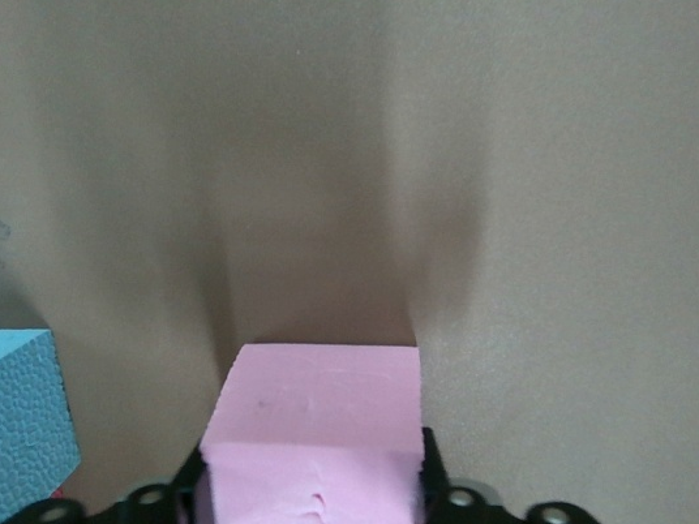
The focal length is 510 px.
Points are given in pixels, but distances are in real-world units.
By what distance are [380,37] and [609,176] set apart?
0.277 feet

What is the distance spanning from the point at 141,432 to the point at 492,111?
17.5 centimetres

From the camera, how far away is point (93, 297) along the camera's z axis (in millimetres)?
184

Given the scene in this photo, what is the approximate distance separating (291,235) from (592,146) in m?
0.101

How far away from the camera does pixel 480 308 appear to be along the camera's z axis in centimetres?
17.5

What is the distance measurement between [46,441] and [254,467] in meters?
0.110

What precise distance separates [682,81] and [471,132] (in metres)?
0.064

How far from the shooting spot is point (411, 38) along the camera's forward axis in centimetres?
15.5

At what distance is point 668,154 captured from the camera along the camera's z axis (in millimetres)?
158

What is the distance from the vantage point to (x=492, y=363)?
0.590 ft

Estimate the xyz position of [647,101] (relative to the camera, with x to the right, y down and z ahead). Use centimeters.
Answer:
(9.1, -4.9, 15.5)

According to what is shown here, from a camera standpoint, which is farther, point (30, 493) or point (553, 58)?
point (30, 493)

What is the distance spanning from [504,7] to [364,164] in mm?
62

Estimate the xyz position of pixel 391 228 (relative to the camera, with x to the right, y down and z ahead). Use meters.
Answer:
(0.014, -0.011, 0.170)

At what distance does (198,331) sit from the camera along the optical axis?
185mm

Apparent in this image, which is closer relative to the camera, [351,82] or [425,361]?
[351,82]

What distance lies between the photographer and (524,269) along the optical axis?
170 mm

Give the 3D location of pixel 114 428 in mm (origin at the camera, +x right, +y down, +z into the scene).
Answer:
(-94, 66, 198)

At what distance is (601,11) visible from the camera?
0.490 feet

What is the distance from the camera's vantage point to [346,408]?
0.137m
